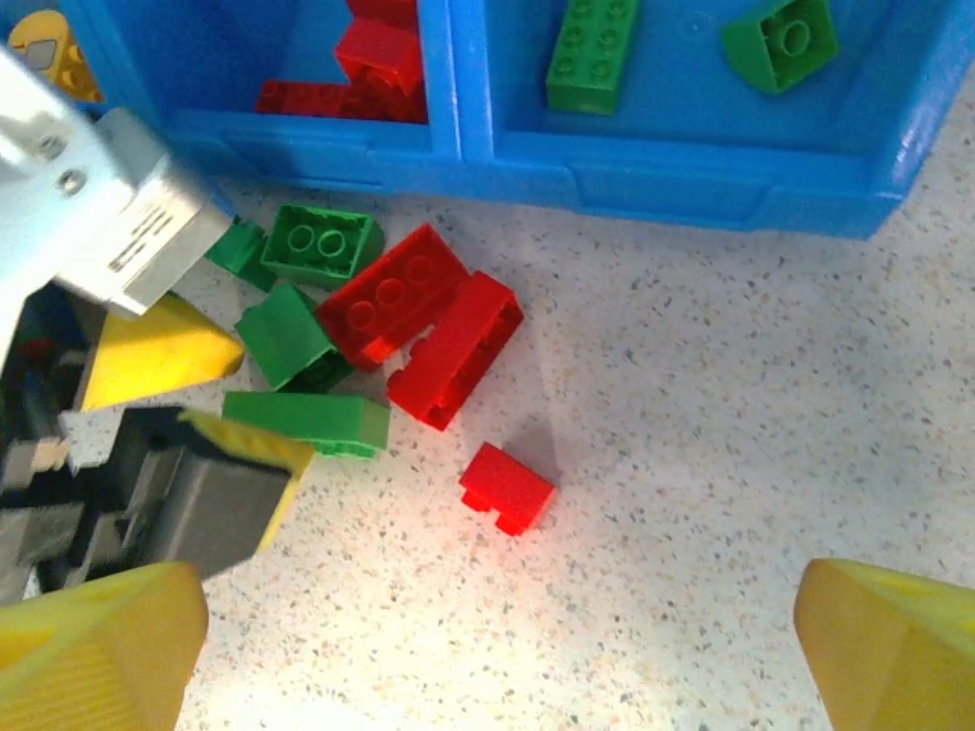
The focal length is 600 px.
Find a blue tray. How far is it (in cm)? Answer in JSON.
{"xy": [703, 151], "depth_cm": 20.9}
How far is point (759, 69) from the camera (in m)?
0.255
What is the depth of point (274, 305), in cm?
25.8
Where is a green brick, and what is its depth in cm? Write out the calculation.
Position in the image: (587, 67)
Edges: (555, 45), (625, 61)
Span in pixels = √((625 - 555)² + (61 - 45)²) = 72 px
Physical span ≈ 3.3 cm
Distance = focal length · physical span / span in pixels = 600 · 3.3 / 72 = 27.5 cm
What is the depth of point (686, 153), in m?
0.210
